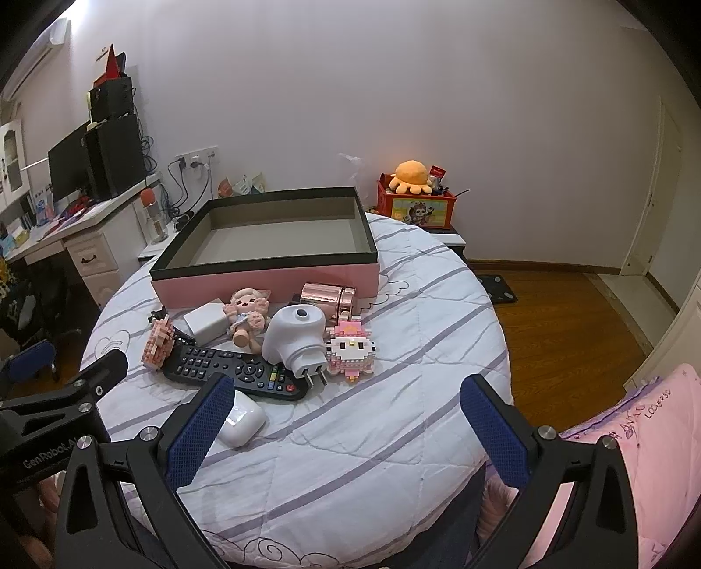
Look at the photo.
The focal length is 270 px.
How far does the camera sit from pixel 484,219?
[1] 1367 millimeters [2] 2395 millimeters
1
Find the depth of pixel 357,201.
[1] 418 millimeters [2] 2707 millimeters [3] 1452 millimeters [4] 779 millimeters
1
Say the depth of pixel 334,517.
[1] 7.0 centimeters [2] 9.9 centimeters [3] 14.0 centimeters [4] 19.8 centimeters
3
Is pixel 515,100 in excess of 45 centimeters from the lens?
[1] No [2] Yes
2
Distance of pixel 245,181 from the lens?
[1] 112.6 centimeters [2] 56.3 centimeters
1
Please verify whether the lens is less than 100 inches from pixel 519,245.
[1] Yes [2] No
1
